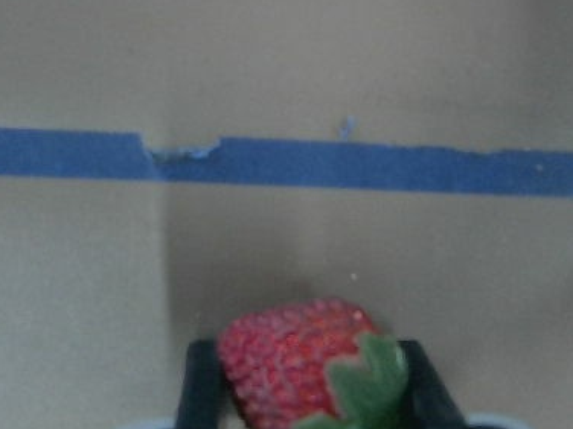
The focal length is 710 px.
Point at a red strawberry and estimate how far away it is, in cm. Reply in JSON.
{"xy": [313, 370], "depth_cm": 13.4}
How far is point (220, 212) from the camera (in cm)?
15.2
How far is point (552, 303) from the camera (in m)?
0.159
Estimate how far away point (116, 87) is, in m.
0.147
